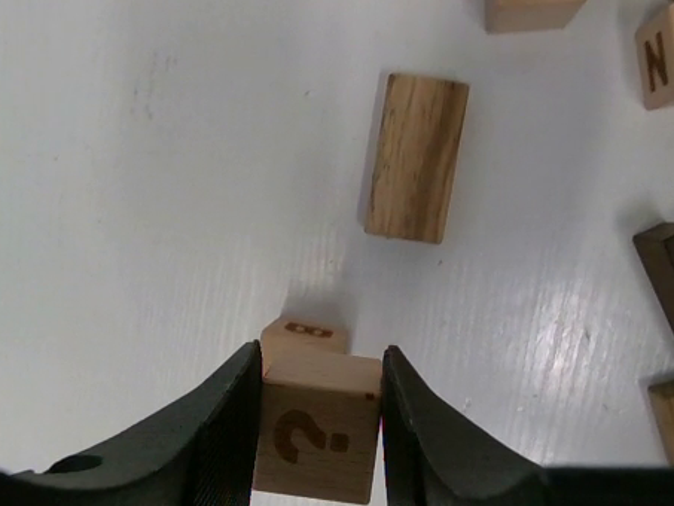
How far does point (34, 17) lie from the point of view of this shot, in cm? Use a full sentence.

The distance from the camera to point (34, 17) is 24.5 centimetres.

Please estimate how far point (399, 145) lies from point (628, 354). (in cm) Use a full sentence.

Point (628, 354) lies at a distance from point (399, 145) of about 12.2 centimetres.

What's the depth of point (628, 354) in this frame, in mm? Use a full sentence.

From the viewpoint of this photo, point (628, 354) is 225 millimetres away.

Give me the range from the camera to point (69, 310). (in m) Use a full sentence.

In camera coordinates, point (69, 310) has a depth of 0.252 metres.

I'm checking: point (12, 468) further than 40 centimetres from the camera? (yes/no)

No.

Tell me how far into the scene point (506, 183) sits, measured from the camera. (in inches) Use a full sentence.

Measured from the camera, point (506, 183) is 8.9 inches away.

